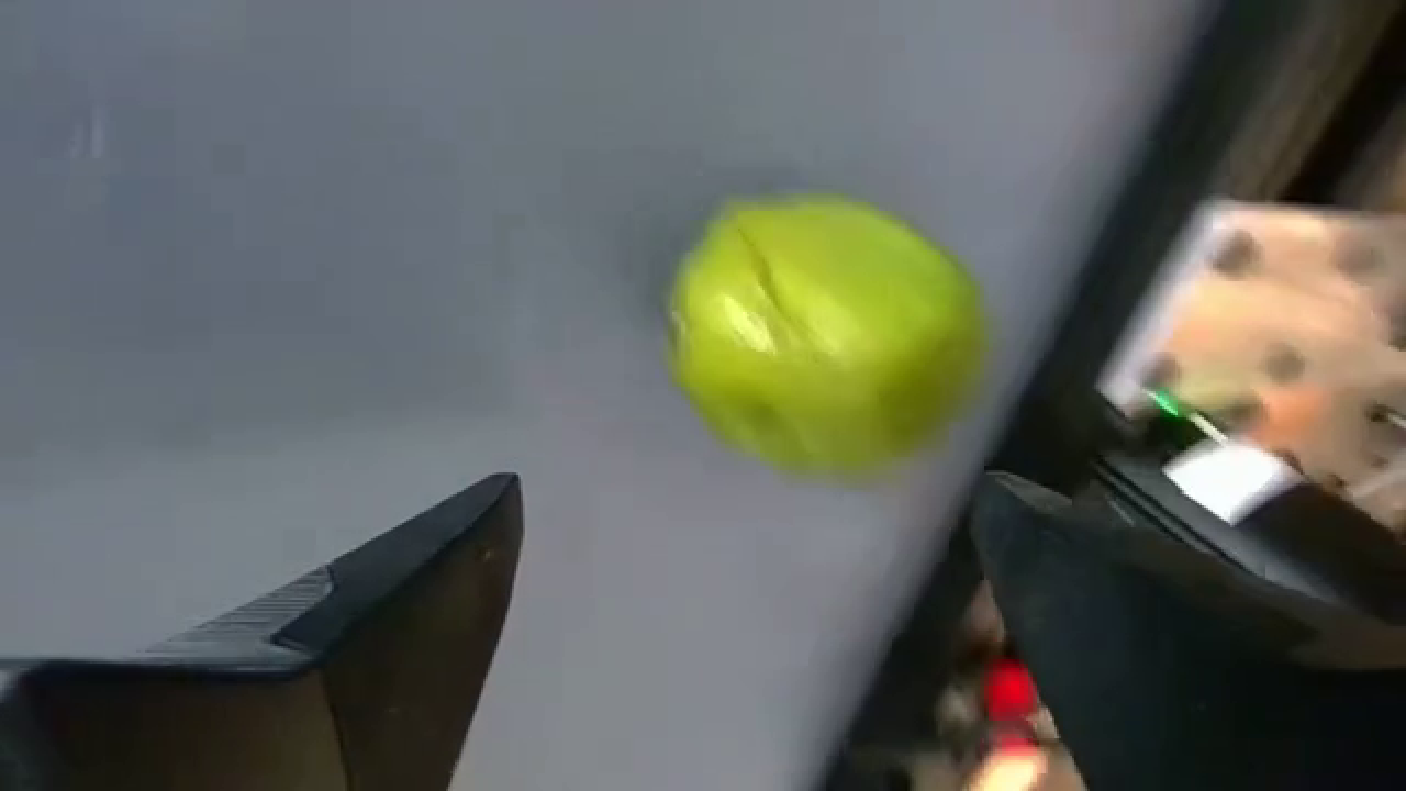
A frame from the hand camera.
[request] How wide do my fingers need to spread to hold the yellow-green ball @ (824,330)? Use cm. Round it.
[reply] 6
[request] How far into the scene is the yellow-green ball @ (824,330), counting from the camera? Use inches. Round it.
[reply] 5
